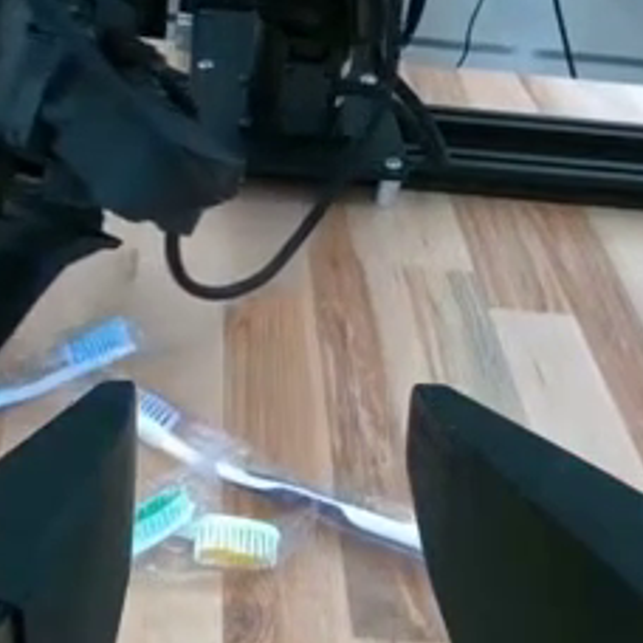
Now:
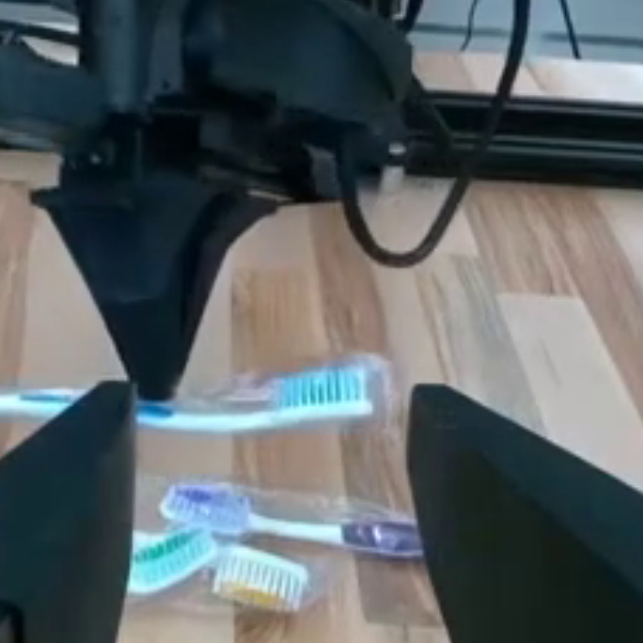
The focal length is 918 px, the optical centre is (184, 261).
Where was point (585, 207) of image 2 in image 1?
[579, 226]
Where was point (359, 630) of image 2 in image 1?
out of view
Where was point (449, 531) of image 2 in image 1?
on the gripper
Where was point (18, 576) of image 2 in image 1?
on the gripper
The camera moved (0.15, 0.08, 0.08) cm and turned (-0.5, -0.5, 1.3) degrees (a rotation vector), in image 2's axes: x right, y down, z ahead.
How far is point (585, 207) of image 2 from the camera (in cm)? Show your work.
Same point in image 1: (579, 226)
Lens distortion: small
With the camera's turn undone = (579, 226) rotated by (0.5, 0.5, -1.3) degrees = (588, 209)
Shift in x = 588 - 585 = 3 px, too small to triangulate
Depth by eye ≈ 51.7 cm
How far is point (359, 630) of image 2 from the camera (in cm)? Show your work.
Same point in image 1: out of view, so can't triangulate
Depth by eye ≈ 30.2 cm
